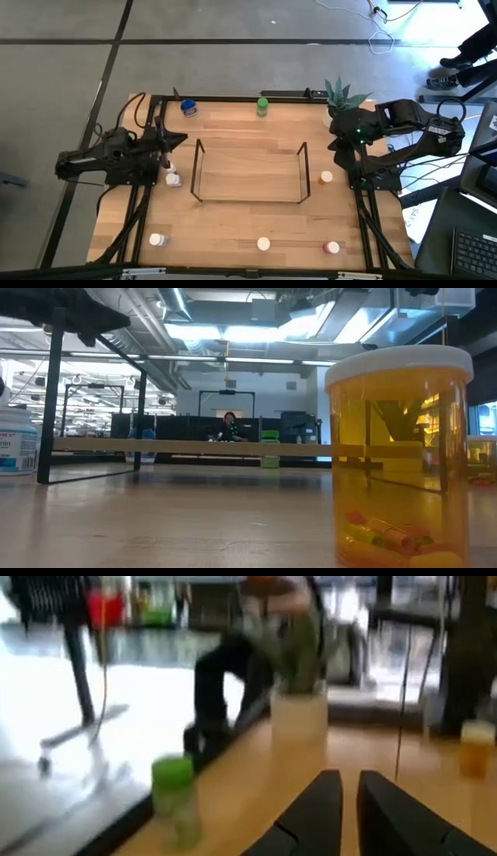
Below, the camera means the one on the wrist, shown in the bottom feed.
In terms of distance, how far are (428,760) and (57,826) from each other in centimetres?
186.8

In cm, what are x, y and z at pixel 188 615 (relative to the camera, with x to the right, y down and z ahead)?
(-28.5, -49.7, 225.2)

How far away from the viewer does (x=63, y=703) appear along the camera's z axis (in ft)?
12.04

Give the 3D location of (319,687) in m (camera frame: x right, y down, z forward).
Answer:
(0.124, -0.049, 0.766)

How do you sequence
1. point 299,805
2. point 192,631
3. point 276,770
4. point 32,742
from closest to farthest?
point 299,805, point 276,770, point 192,631, point 32,742

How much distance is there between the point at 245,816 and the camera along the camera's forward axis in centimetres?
55.3

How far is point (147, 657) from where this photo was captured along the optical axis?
3.64 m

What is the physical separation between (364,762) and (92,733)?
2736 millimetres

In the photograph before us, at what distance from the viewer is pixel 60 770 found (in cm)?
262.4

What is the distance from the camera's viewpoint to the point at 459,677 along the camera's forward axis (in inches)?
27.81

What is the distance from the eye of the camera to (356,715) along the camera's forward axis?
81.7cm

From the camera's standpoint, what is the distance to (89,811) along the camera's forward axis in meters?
2.19

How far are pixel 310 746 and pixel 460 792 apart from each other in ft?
0.85

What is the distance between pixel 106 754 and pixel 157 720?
542 millimetres

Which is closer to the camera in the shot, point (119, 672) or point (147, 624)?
point (147, 624)

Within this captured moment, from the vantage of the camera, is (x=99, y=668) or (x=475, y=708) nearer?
(x=475, y=708)

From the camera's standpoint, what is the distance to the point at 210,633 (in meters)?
2.22

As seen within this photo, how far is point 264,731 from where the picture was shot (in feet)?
2.60

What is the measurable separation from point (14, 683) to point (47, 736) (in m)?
1.28

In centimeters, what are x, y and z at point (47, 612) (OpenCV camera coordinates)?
(-102.4, -53.5, 244.6)

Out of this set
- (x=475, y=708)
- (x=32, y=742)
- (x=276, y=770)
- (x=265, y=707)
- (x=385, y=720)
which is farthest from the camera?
(x=32, y=742)

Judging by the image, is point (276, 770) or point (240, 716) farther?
point (240, 716)

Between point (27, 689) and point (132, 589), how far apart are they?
6.287ft
